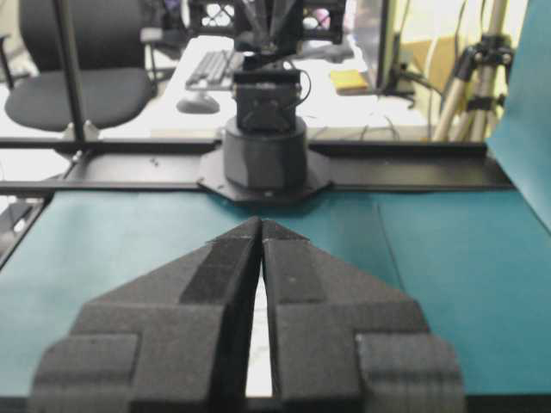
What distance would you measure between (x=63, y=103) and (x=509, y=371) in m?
1.77

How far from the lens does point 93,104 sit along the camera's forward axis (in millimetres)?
1998

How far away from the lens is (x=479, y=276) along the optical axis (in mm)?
648

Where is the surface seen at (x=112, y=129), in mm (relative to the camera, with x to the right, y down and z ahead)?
(-574, -306, 2015)

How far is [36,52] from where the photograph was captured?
2.12 m

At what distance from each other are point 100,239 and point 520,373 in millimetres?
495

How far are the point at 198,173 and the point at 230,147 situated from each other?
7.1cm

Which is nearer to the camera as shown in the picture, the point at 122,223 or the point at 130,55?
the point at 122,223

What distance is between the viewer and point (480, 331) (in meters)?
0.57

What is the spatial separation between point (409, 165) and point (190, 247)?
409mm

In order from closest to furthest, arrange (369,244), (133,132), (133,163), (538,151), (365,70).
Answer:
1. (369,244)
2. (538,151)
3. (133,163)
4. (365,70)
5. (133,132)

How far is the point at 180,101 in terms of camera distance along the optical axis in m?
1.25

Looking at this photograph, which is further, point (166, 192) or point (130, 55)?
point (130, 55)

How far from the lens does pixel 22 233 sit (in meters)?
0.71

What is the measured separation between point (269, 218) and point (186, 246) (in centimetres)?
12.5

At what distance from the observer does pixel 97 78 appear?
2243 millimetres

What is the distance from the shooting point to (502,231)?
73.5 centimetres

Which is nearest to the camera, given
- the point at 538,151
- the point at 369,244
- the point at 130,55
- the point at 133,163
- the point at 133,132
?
the point at 369,244

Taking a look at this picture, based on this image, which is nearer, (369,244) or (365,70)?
(369,244)

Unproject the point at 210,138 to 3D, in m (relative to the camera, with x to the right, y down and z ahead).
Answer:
(-0.105, -0.130, 0.964)

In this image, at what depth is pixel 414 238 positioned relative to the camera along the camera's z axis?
0.71 metres

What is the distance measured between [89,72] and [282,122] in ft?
5.85

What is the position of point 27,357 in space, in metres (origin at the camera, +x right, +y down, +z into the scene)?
(-0.229, 0.134, 0.524)
